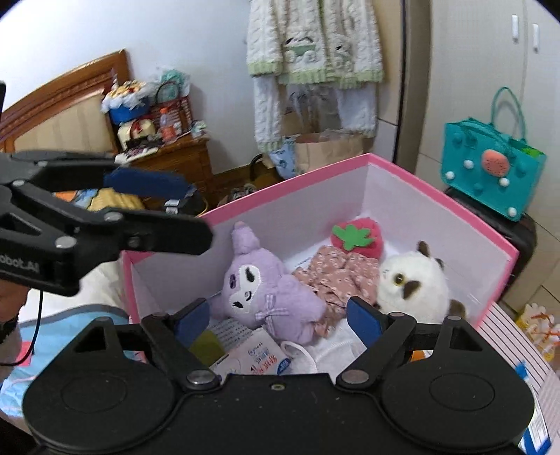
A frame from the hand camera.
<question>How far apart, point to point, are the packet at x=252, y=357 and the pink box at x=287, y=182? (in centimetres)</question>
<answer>16.3</answer>
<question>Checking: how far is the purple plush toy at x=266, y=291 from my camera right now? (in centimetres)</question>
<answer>22.7</answer>
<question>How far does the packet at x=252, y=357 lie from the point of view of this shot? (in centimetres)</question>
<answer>20.0</answer>
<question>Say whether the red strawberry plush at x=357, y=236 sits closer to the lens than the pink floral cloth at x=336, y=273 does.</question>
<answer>No</answer>
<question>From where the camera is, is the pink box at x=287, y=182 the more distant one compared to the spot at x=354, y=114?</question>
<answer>No</answer>
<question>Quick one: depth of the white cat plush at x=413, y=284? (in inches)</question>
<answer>8.1</answer>
